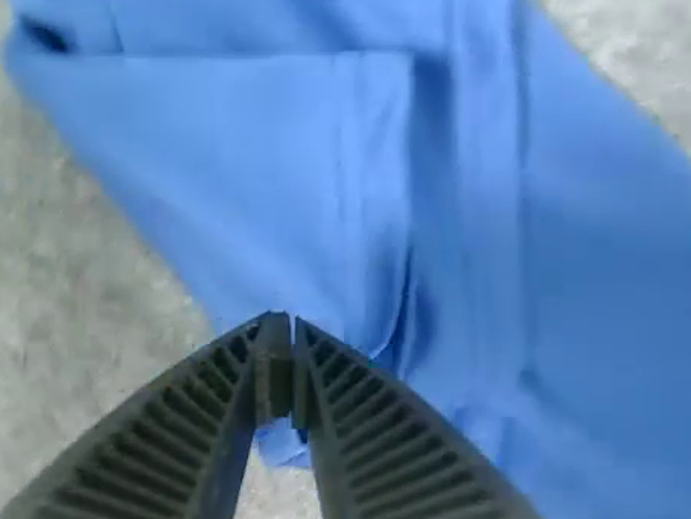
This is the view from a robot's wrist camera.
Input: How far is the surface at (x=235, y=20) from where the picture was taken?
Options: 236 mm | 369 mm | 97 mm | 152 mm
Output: 152 mm
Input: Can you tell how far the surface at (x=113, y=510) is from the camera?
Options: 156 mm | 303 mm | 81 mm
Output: 81 mm
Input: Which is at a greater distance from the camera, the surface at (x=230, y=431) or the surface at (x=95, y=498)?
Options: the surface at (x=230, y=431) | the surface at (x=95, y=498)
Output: the surface at (x=230, y=431)
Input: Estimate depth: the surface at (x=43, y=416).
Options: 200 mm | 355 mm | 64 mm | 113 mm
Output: 200 mm
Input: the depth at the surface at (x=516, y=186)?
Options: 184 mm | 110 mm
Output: 184 mm
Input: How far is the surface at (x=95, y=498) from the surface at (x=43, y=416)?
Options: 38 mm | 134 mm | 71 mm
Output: 134 mm
